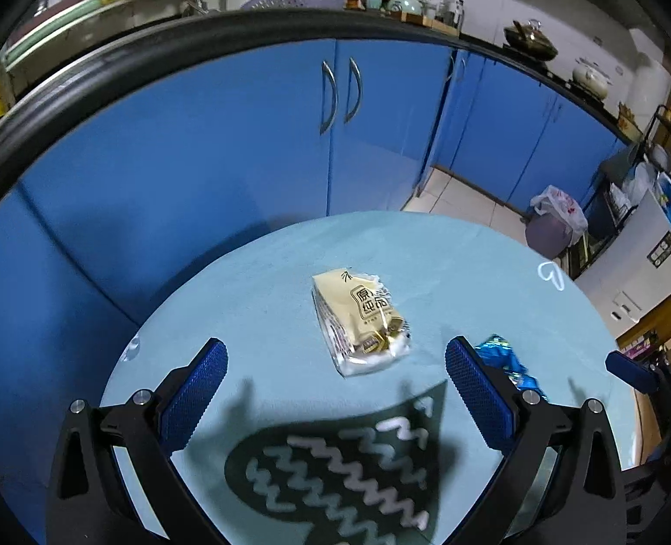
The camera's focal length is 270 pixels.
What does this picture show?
A robot gripper reaches over a table holding a snack packet, a shiny wrapper and a dark patterned shape, with kitchen cabinets behind.
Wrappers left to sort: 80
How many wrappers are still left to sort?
There are 80 wrappers left to sort.
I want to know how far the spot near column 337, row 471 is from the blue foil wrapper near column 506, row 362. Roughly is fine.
0.14m
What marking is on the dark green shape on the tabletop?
Pale wavy lines
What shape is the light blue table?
Round
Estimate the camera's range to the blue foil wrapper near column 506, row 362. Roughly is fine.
0.15m
